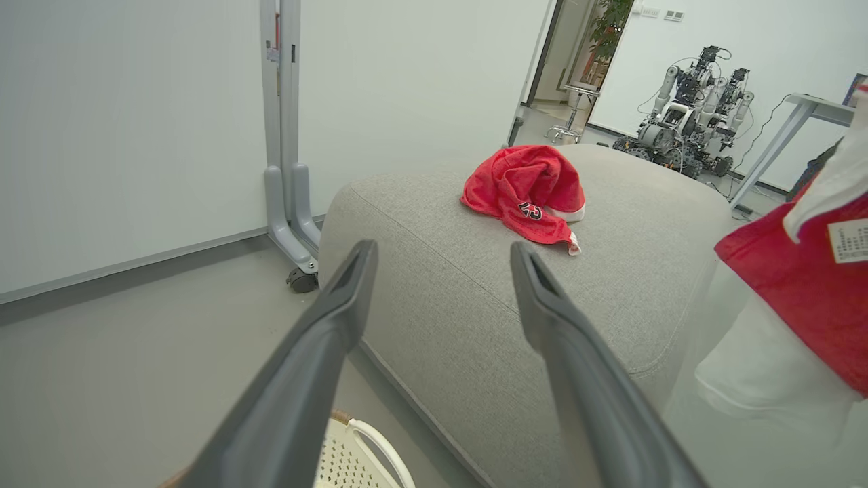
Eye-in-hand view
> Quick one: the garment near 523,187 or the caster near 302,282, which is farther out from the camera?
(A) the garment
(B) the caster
B
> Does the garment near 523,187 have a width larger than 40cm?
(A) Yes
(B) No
B
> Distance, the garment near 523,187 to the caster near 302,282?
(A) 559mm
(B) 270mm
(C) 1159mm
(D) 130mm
A
